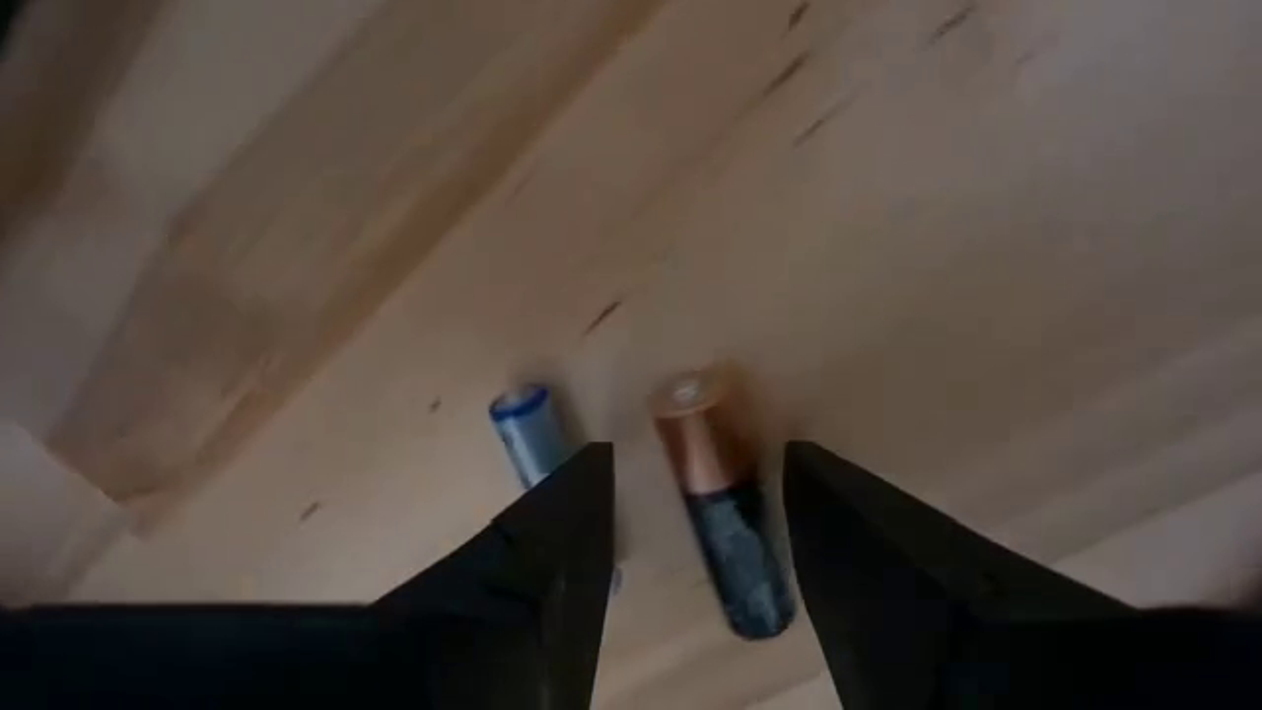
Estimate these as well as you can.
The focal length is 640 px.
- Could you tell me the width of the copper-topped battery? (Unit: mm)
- 13 millimeters
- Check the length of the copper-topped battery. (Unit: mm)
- 20 millimeters
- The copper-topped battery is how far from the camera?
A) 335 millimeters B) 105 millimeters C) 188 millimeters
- B
